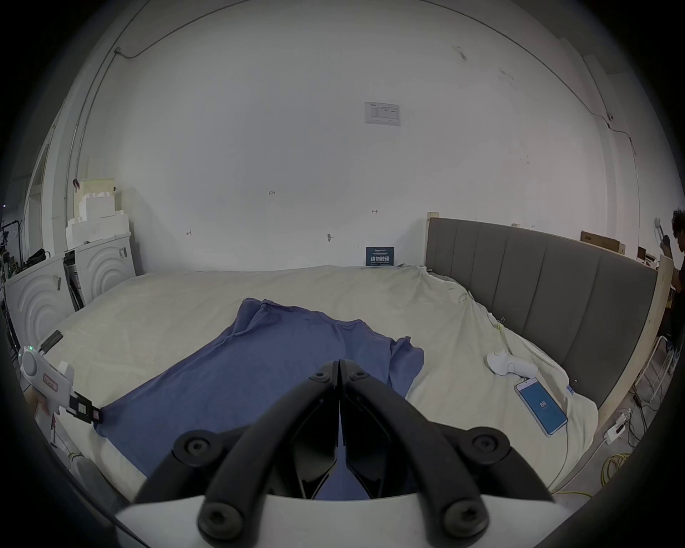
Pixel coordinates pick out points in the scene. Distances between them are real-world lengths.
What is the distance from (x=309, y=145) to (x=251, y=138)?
370 millimetres

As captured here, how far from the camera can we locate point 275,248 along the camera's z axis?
1184mm

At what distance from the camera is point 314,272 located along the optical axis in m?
1.070

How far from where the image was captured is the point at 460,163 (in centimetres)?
107.0

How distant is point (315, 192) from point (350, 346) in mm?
924

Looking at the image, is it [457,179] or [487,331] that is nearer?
[487,331]

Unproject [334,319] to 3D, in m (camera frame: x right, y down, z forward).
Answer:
(-0.026, 0.134, 0.599)

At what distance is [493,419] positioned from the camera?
9.06 inches

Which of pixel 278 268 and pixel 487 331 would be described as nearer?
pixel 487 331

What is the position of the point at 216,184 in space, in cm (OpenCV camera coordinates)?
(-80.1, -56.8, 104.1)

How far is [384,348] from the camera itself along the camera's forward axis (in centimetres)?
43.2

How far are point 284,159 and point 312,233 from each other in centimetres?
48.4

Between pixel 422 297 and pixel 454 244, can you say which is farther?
pixel 454 244

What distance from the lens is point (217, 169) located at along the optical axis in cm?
101.3

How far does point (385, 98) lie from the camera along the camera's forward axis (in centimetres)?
93.3

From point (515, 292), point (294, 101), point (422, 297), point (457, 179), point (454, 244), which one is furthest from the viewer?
point (457, 179)

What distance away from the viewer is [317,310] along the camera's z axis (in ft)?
2.134

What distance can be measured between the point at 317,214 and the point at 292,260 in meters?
0.322

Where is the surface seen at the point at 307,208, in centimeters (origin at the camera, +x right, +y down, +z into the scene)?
(-20.8, -38.3, 112.9)

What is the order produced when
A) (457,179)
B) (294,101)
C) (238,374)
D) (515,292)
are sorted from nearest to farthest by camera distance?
(238,374) → (515,292) → (294,101) → (457,179)

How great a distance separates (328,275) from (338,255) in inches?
8.78

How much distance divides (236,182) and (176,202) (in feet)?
1.679

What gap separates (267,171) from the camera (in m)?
1.046
